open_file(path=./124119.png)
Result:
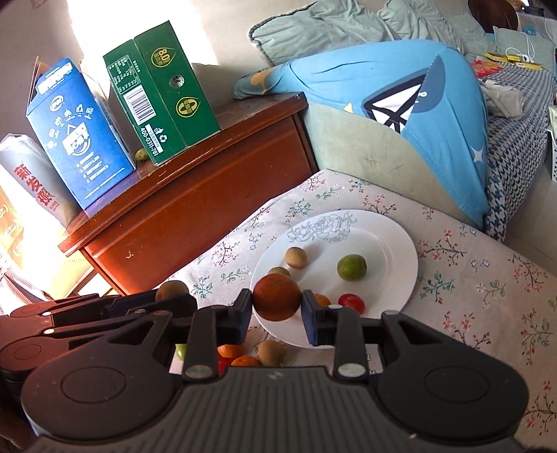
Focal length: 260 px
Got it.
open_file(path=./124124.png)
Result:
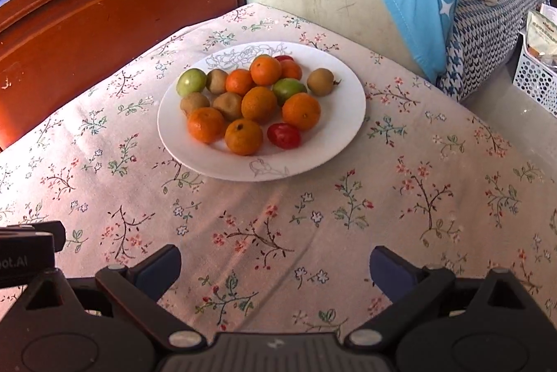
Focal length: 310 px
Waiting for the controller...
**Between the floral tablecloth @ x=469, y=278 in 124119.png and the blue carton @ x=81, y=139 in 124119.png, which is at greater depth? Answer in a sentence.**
Of the floral tablecloth @ x=469, y=278 in 124119.png and the blue carton @ x=81, y=139 in 124119.png, the camera is farther from the blue carton.

